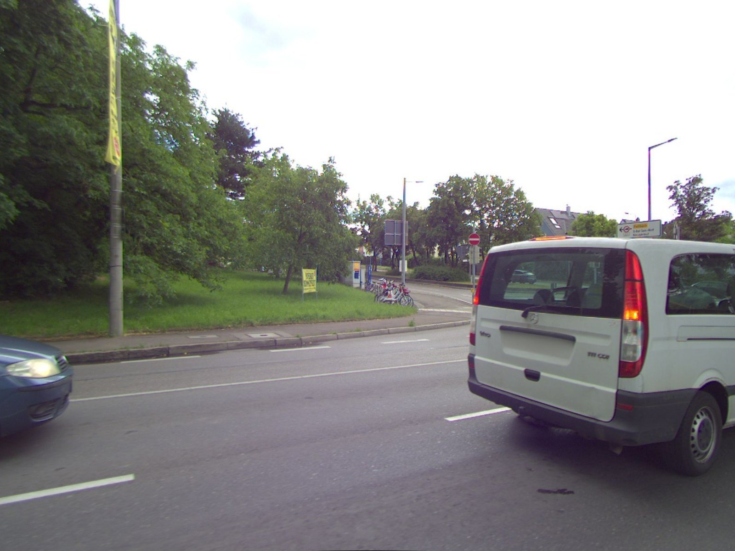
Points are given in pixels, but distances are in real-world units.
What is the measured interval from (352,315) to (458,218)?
3584 cm

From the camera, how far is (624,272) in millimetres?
3415

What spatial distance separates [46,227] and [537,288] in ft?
65.3

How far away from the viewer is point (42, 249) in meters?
15.2

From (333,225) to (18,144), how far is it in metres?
16.3

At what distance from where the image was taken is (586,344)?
3.42 metres

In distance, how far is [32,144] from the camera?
15669 mm

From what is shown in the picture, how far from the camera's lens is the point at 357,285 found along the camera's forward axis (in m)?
29.9

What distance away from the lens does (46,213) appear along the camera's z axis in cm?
1700

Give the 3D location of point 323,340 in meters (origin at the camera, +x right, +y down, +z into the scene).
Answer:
(-1.11, 1.58, 11.42)

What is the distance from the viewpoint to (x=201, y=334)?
11.5 metres

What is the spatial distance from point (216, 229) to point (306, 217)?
19.8ft

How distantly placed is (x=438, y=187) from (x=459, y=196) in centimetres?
248

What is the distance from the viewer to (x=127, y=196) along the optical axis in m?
13.8

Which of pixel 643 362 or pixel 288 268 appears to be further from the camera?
pixel 288 268

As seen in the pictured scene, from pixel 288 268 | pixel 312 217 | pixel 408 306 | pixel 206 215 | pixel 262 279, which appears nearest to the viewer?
pixel 206 215

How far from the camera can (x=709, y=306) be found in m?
3.69

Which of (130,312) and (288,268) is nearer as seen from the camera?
(130,312)

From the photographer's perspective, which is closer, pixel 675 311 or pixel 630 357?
pixel 630 357

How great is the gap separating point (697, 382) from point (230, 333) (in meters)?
9.84

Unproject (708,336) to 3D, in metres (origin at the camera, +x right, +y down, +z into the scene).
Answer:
(2.80, 0.49, 3.69)

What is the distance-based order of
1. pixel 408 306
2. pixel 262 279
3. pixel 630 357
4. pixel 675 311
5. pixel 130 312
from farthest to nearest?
pixel 262 279, pixel 408 306, pixel 130 312, pixel 675 311, pixel 630 357

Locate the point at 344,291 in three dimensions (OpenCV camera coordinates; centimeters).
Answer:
(-126, 83, 2474)
